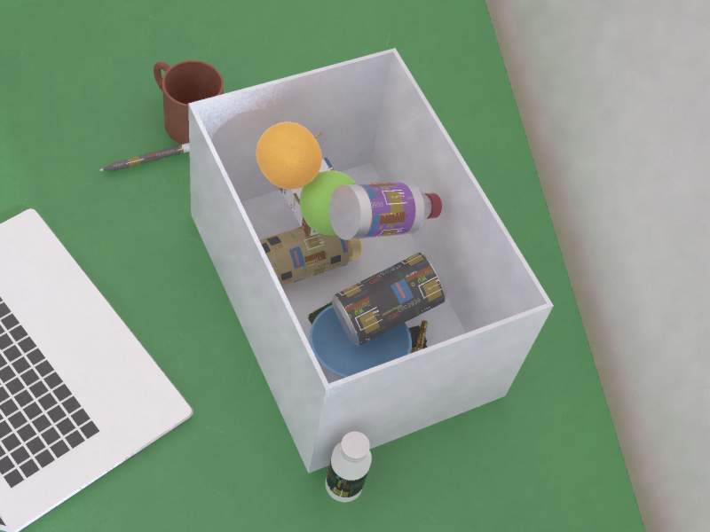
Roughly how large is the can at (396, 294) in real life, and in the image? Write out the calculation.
Actual size ≈ 12.6 cm
Opposite edges: (340, 323), (438, 273)
Apparent size = √((438 - 340)² + (323 - 273)²) = 110 px
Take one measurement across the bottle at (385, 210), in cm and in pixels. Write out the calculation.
Actual size ≈ 5.8 cm
Opposite edges: (383, 183), (387, 235)
Apparent size = √((387 - 383)² + (235 - 183)²) = 52 px
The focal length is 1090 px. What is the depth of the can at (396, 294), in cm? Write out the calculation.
Depth = focal length × actual size / apparent size = 1090 × 12.6 / 110 = 124.9 cm
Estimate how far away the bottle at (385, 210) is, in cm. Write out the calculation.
Depth = focal length × actual size / apparent size = 1090 × 5.8 / 52 = 121.6 cm
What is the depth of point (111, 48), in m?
1.54
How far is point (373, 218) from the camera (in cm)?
119.3
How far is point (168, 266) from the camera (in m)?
1.36
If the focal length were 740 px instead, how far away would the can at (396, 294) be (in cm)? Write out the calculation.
Depth = focal length × actual size / apparent size = 740 × 12.6 / 110 = 84.8 cm
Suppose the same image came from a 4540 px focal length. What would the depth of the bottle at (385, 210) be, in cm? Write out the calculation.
Depth = focal length × actual size / apparent size = 4540 × 5.8 / 52 = 506.4 cm
